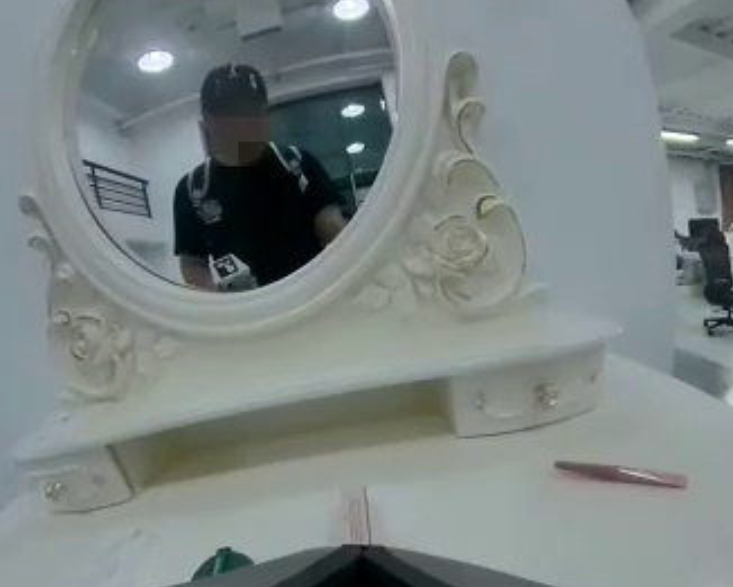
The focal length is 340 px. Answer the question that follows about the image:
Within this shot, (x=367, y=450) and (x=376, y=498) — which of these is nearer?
(x=376, y=498)

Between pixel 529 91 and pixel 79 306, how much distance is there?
65.6 cm

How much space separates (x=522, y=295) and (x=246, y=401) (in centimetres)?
34.7

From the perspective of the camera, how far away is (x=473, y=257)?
0.398m

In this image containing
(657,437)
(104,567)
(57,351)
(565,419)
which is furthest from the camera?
(57,351)

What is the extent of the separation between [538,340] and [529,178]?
220mm

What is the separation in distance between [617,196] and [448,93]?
278mm

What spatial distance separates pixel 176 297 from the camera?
396 mm

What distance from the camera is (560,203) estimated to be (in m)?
0.420

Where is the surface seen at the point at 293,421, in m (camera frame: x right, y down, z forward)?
(-0.097, 0.163, 0.413)

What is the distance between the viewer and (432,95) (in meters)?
0.389

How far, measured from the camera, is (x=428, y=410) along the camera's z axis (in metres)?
0.395

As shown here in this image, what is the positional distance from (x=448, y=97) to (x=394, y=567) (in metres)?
0.451

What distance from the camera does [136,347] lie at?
1.344 feet

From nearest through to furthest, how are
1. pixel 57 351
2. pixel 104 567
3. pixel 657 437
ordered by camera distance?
pixel 104 567
pixel 657 437
pixel 57 351

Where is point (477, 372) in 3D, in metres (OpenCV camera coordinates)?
(0.105, 0.071, 0.305)

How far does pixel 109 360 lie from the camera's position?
0.403 meters

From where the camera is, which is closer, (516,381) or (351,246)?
(516,381)

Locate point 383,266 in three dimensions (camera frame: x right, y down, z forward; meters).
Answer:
(0.020, -0.033, 0.412)

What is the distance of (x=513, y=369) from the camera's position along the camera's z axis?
0.299m

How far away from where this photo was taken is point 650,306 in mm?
462

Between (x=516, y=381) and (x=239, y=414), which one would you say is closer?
(x=516, y=381)

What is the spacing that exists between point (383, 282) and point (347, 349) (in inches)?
3.68
